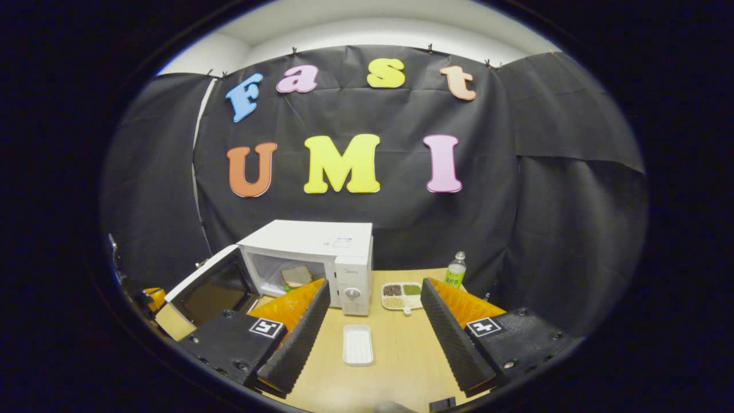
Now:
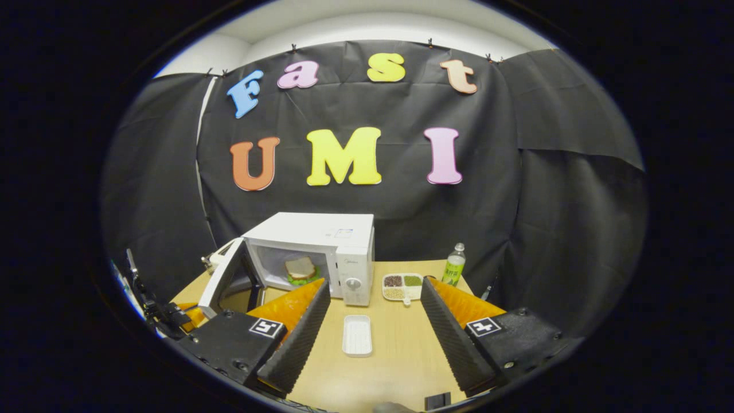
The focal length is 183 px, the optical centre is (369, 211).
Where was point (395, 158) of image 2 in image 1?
[394, 165]
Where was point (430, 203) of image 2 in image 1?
[429, 212]
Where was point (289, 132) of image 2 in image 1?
[287, 138]
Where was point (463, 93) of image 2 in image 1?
[462, 99]
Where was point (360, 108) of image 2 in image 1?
[359, 114]
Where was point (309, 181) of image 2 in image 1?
[307, 189]
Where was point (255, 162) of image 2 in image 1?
[252, 168]
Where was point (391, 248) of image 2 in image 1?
[390, 257]
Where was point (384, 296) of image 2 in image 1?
[384, 306]
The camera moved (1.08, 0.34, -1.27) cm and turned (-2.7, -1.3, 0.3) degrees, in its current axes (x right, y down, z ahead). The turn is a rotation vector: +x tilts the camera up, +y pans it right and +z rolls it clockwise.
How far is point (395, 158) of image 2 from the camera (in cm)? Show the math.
Match in image 1: (394, 165)
Lens distortion: too large to triangulate
Depth ≈ 79.4 cm
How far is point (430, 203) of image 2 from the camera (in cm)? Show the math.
Match in image 1: (429, 212)
Lens distortion: small
Corrected for the turn = (429, 212) rotated by (2.7, 1.3, -0.3) degrees = (434, 203)
Parallax in x = 434 − 430 = 4 px, too small to triangulate
Depth ≈ 82.1 cm
